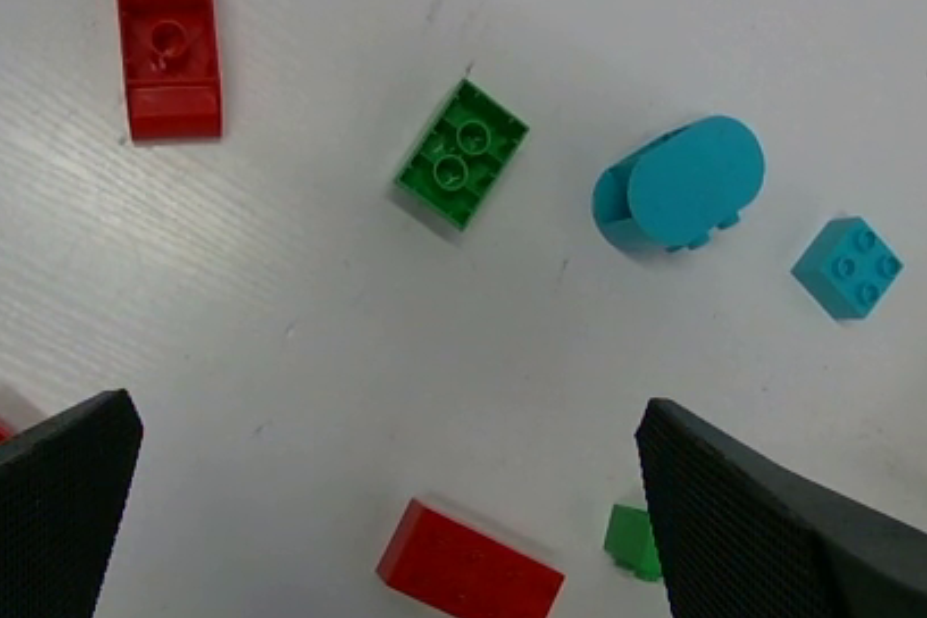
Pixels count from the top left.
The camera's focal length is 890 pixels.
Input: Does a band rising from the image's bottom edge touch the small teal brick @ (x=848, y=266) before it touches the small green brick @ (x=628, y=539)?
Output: no
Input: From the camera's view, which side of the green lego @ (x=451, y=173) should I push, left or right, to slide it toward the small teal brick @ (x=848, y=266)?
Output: left
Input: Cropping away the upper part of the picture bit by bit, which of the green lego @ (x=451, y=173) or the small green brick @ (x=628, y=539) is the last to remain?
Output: the small green brick
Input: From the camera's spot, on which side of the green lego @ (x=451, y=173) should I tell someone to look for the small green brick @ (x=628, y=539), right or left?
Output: right
